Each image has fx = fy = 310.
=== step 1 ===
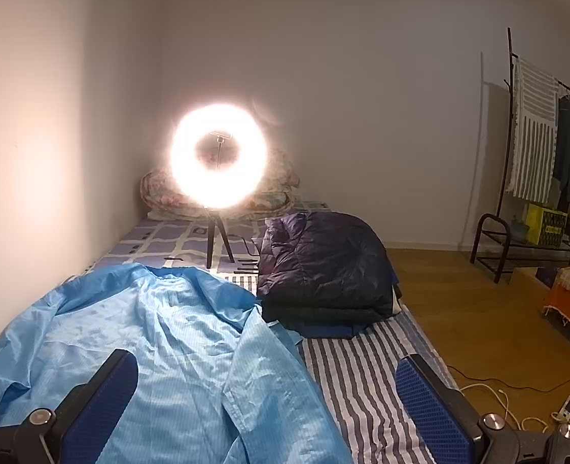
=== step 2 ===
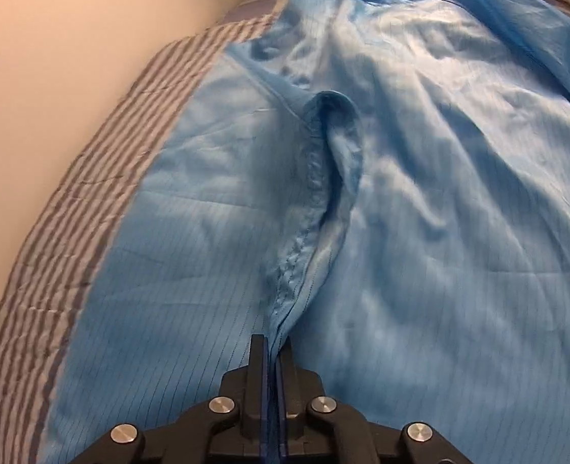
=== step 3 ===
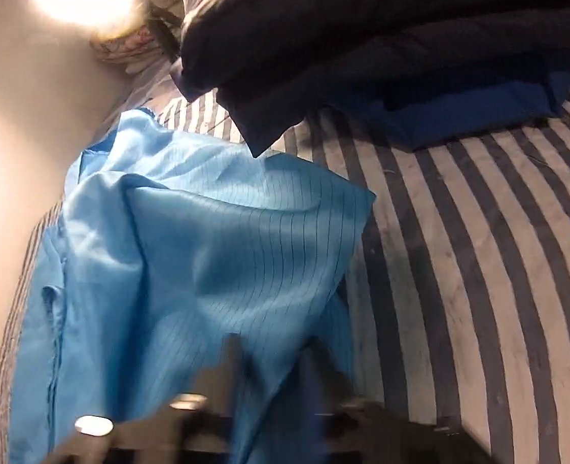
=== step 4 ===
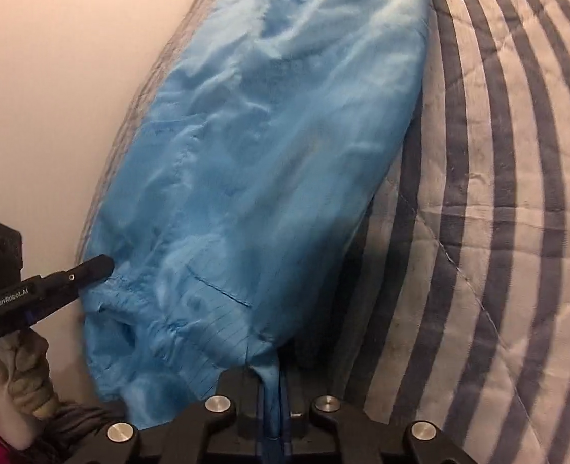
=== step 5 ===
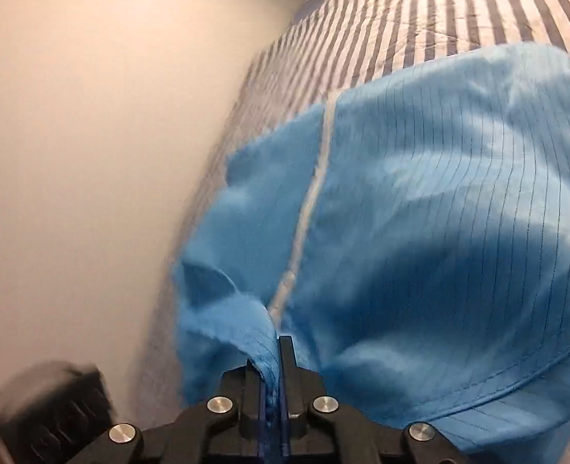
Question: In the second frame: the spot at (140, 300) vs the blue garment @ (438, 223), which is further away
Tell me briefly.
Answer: I think the spot at (140, 300).

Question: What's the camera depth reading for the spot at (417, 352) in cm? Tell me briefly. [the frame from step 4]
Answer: Depth: 12 cm.

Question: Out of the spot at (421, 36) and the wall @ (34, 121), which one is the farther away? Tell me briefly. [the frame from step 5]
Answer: The wall @ (34, 121) is the more distant one.

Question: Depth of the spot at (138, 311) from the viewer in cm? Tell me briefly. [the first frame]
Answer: About 65 cm from the camera.

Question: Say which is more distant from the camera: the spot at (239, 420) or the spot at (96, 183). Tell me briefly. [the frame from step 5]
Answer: the spot at (96, 183)

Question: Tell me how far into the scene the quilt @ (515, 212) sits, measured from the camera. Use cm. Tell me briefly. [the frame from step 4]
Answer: The camera is 10 cm from the quilt @ (515, 212).

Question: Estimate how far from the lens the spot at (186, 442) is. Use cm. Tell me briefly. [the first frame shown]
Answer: The spot at (186, 442) sits about 36 cm away.

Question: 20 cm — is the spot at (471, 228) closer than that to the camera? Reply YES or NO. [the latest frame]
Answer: YES.

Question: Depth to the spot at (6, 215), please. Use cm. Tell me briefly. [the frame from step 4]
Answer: Roughly 38 cm.

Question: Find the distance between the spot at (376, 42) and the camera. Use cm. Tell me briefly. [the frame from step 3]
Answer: Estimated at 13 cm.

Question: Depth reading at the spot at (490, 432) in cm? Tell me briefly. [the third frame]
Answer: The spot at (490, 432) sits about 8 cm away.

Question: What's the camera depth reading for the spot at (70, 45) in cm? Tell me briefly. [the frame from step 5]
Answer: I'd say 40 cm.

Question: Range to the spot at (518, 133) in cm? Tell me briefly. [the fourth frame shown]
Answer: 10 cm or so.

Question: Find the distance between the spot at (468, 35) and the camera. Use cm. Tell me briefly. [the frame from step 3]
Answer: That's 12 cm.

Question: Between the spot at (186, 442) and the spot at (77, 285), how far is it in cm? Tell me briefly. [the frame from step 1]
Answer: Around 57 cm.

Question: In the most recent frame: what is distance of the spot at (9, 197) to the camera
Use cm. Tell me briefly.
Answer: It's roughly 37 cm from the lens.

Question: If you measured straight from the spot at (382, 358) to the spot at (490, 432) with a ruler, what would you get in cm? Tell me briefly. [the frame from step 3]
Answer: Looks like 6 cm.

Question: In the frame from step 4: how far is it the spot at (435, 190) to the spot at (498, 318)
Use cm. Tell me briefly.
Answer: Around 6 cm.

